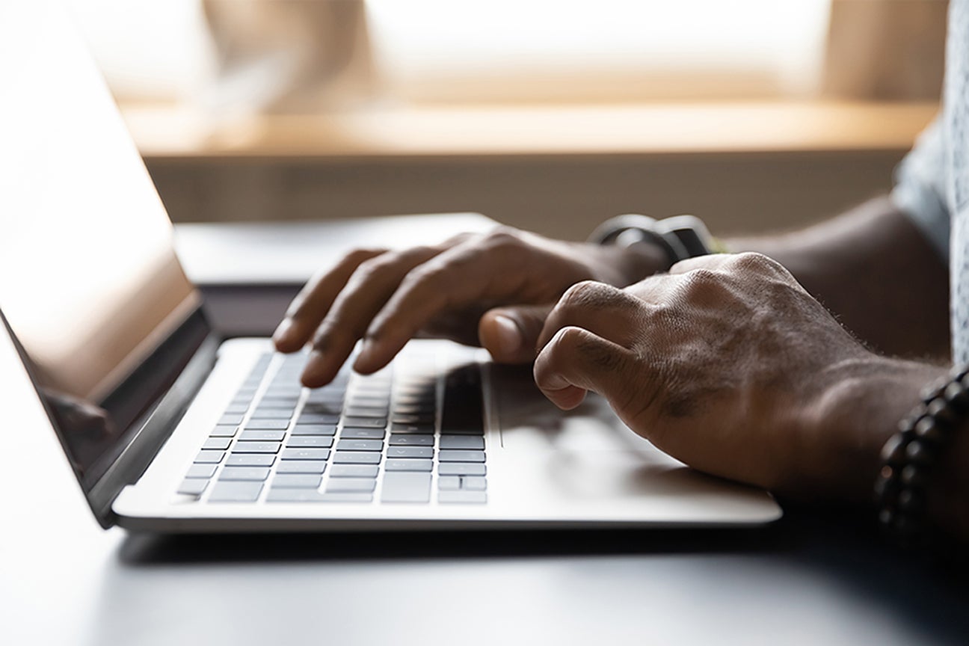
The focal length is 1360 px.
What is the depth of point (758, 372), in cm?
44.6
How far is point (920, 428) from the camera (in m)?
0.399
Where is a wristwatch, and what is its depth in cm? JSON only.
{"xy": [659, 233], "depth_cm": 62.0}
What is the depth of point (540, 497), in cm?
43.4
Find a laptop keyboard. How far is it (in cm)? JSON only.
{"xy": [347, 439], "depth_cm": 47.5}
